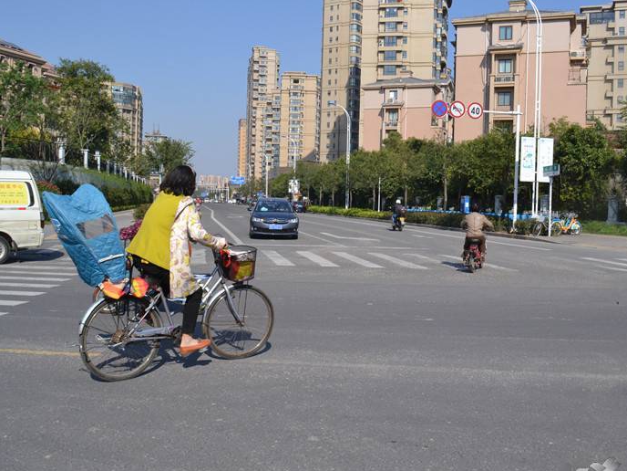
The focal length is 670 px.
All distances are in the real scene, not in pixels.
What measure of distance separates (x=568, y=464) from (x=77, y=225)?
4.49m

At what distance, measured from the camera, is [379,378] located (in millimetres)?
6089

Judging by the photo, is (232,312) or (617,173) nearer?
(232,312)

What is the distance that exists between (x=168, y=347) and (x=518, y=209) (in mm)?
39054

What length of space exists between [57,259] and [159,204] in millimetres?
12254

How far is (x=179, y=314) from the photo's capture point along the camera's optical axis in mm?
6231

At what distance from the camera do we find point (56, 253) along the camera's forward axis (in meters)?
18.6

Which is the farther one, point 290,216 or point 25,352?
point 290,216

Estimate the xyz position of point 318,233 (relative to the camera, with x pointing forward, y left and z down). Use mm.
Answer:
(31456, -235, -103)

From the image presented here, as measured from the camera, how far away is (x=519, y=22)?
65241 millimetres

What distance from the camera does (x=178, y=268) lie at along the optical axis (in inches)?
235

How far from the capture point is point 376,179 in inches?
2561

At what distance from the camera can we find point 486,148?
1558 inches

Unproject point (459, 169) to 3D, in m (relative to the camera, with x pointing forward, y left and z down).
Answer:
(43.53, -9.46, -4.27)

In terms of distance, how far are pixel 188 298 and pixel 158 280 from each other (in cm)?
31

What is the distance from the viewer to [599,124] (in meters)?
39.0

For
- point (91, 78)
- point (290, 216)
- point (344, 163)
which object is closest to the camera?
point (290, 216)

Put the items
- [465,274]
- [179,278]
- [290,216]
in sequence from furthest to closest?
1. [290,216]
2. [465,274]
3. [179,278]

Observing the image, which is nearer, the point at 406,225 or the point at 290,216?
the point at 290,216

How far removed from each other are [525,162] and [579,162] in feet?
17.5

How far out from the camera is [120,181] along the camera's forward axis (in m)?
54.3

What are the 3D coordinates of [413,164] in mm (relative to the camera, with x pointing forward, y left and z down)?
(55908, -8284, -5856)

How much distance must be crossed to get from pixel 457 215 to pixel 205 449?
38.7m
